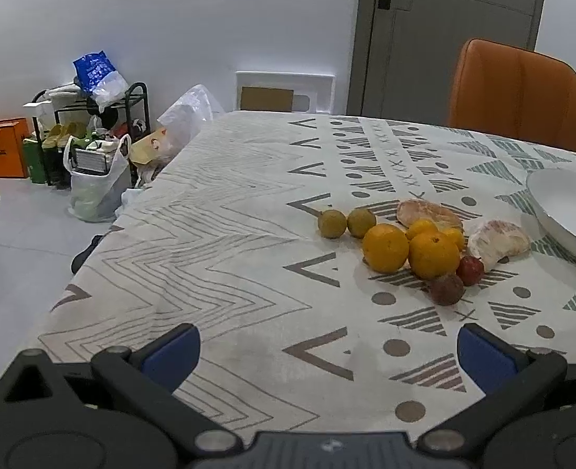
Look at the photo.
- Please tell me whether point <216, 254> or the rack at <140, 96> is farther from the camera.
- The rack at <140, 96>.
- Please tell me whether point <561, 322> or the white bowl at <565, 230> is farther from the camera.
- The white bowl at <565, 230>.
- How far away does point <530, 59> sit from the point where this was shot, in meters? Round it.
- ~0.79 meters.
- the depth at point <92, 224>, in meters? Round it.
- ~1.63 meters.
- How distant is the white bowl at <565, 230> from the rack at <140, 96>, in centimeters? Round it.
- ~187 centimeters.
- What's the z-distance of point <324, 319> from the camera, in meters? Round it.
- ~0.27 meters.
